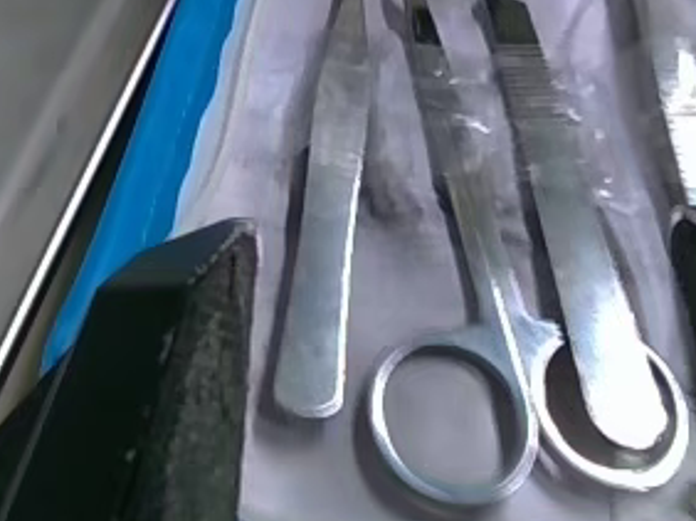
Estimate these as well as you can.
- Quick one: the spot at (591, 480) or the spot at (519, 3), which is farther out from the camera?
- The spot at (519, 3).
- Quick one: the spot at (146, 314) or the spot at (487, 171), which is farther out from the camera?
- The spot at (487, 171).
- Quick one: the spot at (578, 92) or the spot at (174, 324), which is farther out from the camera?
- The spot at (578, 92).
- Looking at this photo, what's the depth of the spot at (117, 374)? Answer in millimeters.
- 69mm.
- Give me the direct distance from the spot at (578, 92) to the spot at (174, 324). Answer in millimeters.
- 121mm.
- Tell me the distance between the spot at (519, 3) and the spot at (146, 314). Answer in millimeters.
- 140mm.
- what is distance between the spot at (591, 480) and the spot at (487, 171)
Answer in millimeters.
- 54mm.
